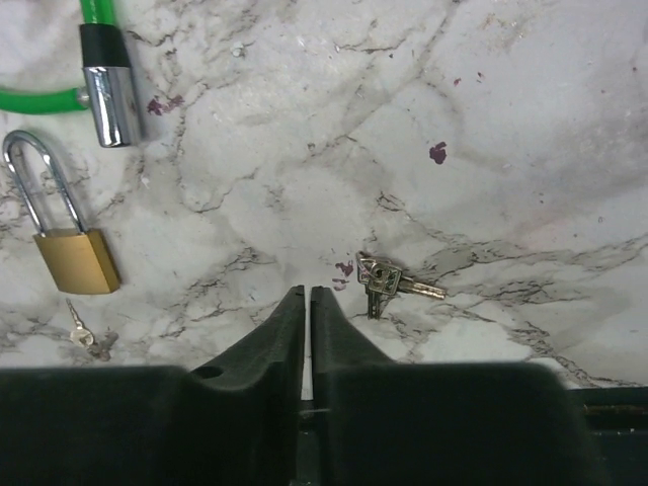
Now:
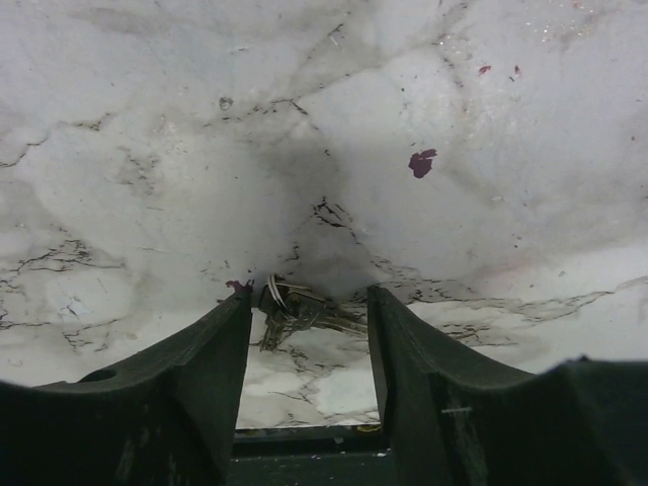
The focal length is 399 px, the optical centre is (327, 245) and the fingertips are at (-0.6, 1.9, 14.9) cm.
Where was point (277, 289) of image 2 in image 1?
[368, 265]
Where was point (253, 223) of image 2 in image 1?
[342, 218]
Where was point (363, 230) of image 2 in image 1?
[414, 210]
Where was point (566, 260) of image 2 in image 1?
[598, 206]
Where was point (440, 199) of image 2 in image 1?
[462, 176]
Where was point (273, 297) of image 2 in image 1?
[363, 272]
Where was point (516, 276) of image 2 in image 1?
[556, 228]
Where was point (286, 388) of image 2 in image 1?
[397, 354]
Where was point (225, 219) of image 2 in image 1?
[325, 218]
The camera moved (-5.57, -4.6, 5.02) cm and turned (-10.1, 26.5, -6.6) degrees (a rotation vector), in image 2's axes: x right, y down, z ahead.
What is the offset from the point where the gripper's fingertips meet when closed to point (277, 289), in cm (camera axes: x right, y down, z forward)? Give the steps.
Same point in image 1: (368, 265)
Lens distortion: small
With the camera's turn undone = (368, 265) rotated by (10.1, -26.5, 6.6) degrees = (178, 186)
Parallax in y = 186 - 289 = -103 px
Pixels from centre = 186 - 245 = -59 px
Depth = (focal length * move down - pixels from centre * move ahead) / parallax = (399 * (-4.6) - (-59) * 5.02) / (-103) = (-1835.4 - (-296.18)) / (-103) = -1539.22 / (-103) = 14.9 cm
Right of the camera = (x - centre x) * depth / focal length = (277 - 327) * 14.9 / 399 = -1.9 cm
Down from the camera = (y - centre y) * depth / focal length = (289 - 245) * 14.9 / 399 = 1.6 cm
From the fingertips = (right, down, depth) - fingertips = (-1.9, 1.6, 14.9) - (-0.6, 1.9, 14.9) = (-1.3, -0.3, 0.0) cm
Would the fingertips close on that exact spot? yes
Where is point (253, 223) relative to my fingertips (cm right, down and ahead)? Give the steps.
Same point in image 1: (342, 218)
Lens distortion: small
With the camera's turn undone = (342, 218) rotated by (10.1, -26.5, 6.6) degrees = (152, 129)
Parallax in x = 152 - 253 = -101 px
Pixels from centre = 152 - 327 = -175 px
Depth = (focal length * move right - pixels from centre * move ahead) / parallax = (399 * (-5.57) - (-175) * 5.02) / (-101) = (-2222.43 - (-878.5)) / (-101) = -1343.93 / (-101) = 13.3 cm
Right of the camera = (x - centre x) * depth / focal length = (253 - 327) * 13.3 / 399 = -2.5 cm
Down from the camera = (y - centre y) * depth / focal length = (223 - 245) * 13.3 / 399 = -0.7 cm
From the fingertips = (right, down, depth) - fingertips = (-2.5, -0.7, 13.3) - (-0.6, 1.9, 14.9) = (-1.9, -2.6, -1.6) cm
Would the fingertips close on that exact spot? no
